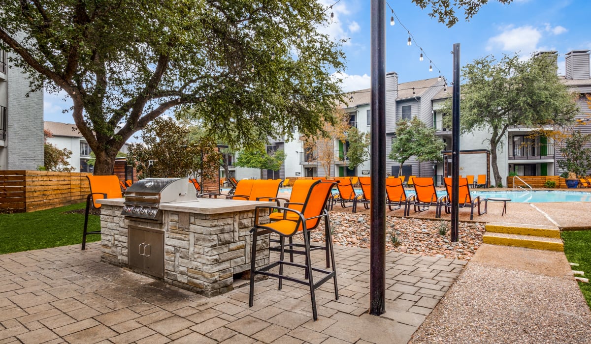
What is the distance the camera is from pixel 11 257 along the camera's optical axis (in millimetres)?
4066

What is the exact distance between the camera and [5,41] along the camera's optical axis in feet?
22.4

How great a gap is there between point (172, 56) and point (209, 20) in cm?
128

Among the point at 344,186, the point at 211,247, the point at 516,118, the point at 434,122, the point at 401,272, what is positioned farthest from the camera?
the point at 434,122

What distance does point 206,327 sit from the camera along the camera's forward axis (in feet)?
7.18

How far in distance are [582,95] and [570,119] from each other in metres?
4.80

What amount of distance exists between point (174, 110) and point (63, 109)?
300cm

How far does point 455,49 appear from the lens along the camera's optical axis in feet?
16.2

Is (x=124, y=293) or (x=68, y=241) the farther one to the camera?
(x=68, y=241)

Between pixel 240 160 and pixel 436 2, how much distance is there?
25.4m

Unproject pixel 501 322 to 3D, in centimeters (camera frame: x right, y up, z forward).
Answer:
(142, -104, 227)

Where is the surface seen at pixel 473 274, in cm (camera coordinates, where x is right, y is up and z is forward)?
(181, -105, 335)

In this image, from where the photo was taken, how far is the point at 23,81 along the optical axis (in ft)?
39.0

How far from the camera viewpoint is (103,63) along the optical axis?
8422 mm

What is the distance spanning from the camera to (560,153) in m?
22.5

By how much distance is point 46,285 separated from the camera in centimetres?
302

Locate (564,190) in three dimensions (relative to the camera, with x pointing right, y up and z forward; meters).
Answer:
(14.42, -0.99, 17.59)

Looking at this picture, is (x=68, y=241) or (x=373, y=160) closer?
(x=373, y=160)

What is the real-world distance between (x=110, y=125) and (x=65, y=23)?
2.88 metres

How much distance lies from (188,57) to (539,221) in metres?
8.71

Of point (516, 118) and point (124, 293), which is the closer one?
point (124, 293)

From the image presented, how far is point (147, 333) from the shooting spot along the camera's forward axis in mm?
2107

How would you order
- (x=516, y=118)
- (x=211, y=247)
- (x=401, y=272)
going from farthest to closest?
1. (x=516, y=118)
2. (x=401, y=272)
3. (x=211, y=247)
